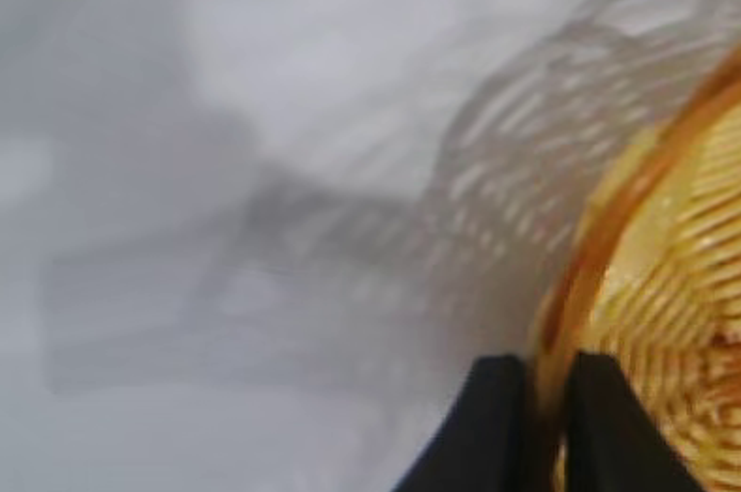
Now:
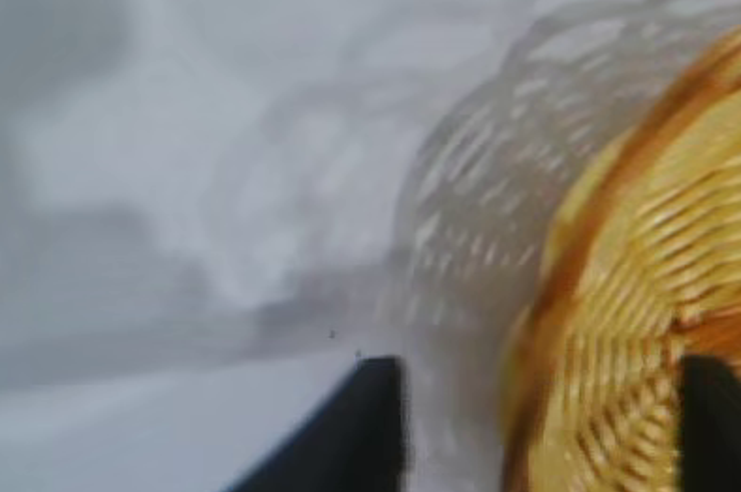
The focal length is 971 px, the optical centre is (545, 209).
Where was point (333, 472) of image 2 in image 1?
on the gripper
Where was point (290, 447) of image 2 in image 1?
on the gripper
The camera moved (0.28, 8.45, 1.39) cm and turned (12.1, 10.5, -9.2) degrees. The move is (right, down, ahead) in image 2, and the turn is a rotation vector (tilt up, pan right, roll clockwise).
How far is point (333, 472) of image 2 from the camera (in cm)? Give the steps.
Same point in image 1: it moves with the camera, so can't triangulate
Depth by eye ≈ 9.1 cm
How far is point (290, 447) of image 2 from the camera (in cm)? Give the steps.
Same point in image 1: it moves with the camera, so can't triangulate
Depth by eye ≈ 9.6 cm
